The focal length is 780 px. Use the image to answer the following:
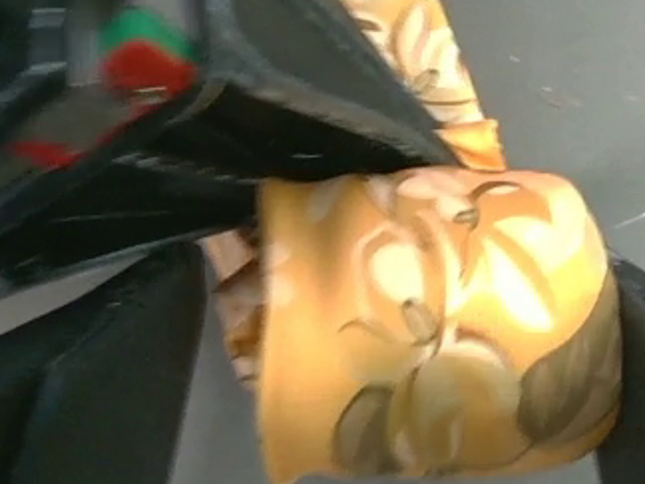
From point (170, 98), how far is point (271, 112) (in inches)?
1.15

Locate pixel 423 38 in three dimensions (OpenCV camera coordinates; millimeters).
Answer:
(20, -41, 153)

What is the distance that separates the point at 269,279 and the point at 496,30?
0.246ft

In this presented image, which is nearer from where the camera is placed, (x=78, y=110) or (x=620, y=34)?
(x=78, y=110)

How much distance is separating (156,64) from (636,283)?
0.08 meters

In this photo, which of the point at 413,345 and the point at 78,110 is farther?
the point at 413,345

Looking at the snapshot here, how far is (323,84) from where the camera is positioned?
103mm

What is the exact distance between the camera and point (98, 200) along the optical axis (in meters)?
0.13

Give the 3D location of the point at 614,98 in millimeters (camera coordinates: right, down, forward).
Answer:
(59, -29, 151)

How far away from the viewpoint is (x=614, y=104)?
151mm

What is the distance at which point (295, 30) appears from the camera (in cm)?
10.0

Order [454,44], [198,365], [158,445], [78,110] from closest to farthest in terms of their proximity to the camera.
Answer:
[78,110] < [158,445] < [454,44] < [198,365]

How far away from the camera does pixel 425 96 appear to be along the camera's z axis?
0.15 meters

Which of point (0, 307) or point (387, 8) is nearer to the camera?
point (387, 8)

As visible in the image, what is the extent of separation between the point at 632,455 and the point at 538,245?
0.03 meters

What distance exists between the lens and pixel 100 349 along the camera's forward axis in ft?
0.35

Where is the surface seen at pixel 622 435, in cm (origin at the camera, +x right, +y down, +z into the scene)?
(4.6, 3.0, 12.0)

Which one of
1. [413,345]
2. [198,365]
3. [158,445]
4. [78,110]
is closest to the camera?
[78,110]

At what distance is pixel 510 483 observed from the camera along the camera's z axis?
0.531 feet

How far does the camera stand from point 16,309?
0.610ft

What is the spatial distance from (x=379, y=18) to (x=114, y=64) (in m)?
0.09

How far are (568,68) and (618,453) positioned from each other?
2.93 inches

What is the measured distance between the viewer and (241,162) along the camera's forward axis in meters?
0.12
